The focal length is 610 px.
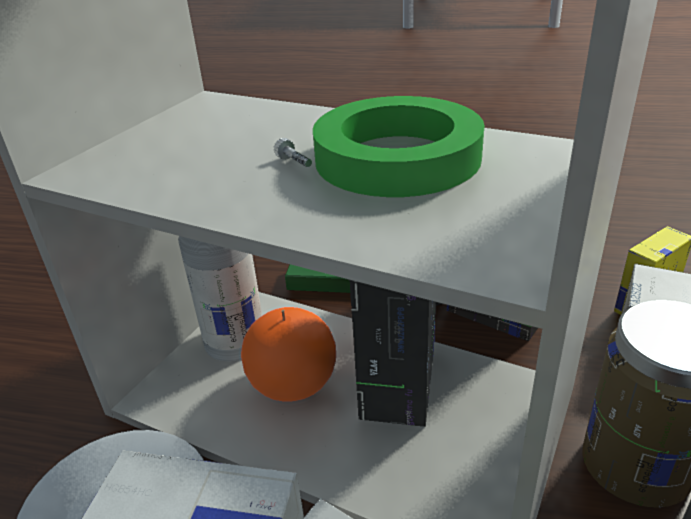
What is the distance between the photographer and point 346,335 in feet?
2.022

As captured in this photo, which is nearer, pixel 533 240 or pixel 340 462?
pixel 533 240

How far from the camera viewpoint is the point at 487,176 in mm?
395

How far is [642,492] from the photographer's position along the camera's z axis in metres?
0.439

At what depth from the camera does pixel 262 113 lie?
1.682 ft

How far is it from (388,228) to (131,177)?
0.191m

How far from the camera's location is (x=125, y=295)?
21.12 inches

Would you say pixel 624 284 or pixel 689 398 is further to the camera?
pixel 624 284

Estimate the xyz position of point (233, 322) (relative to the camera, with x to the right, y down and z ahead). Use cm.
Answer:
(-10.4, 5.9, 56.9)

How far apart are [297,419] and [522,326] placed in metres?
0.240

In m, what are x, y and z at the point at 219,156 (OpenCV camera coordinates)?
(-0.091, -0.074, 0.445)

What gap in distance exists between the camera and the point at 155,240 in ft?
1.822

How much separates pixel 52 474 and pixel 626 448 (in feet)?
1.437

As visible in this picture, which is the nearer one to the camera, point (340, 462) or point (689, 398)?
point (689, 398)

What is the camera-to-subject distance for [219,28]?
70.04 inches

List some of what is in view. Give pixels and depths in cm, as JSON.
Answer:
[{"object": "bolt", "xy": [287, 152], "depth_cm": 42.3}, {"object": "jar", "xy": [660, 401], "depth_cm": 39.2}]

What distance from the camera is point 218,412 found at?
540mm

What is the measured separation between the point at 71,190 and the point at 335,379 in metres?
0.281
